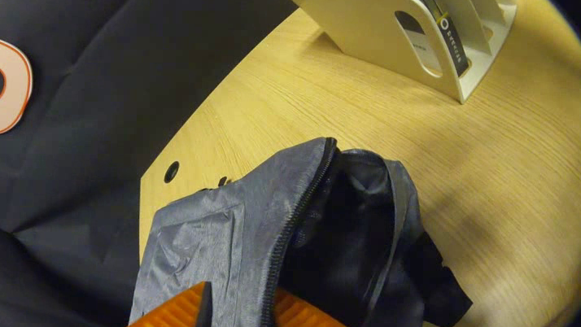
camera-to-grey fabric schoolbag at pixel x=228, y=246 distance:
26.5 centimeters
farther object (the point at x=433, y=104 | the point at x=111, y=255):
the point at x=111, y=255
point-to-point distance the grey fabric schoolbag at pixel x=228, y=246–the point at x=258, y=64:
44.4 centimeters
